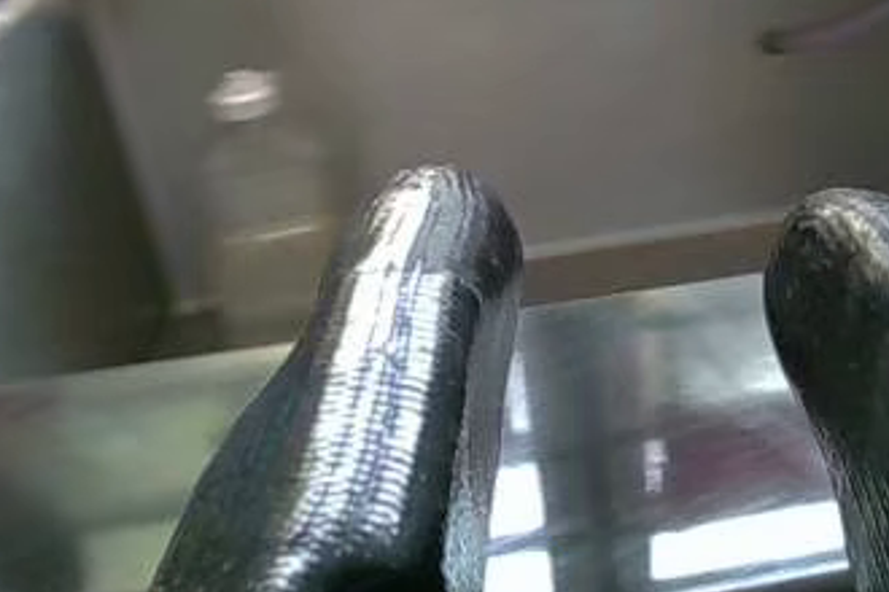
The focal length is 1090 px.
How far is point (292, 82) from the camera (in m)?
0.624
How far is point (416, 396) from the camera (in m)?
0.065
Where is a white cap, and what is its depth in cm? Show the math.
Pixel: (249, 95)
Edges: (211, 96), (278, 96)
Size in pixels = 278 - 211 = 67 px
Actual size ≈ 3.5 cm
Distance from the camera = focal length · actual size / size in pixels = 1090 · 3.5 / 67 = 56.9 cm
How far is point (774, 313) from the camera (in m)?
0.106
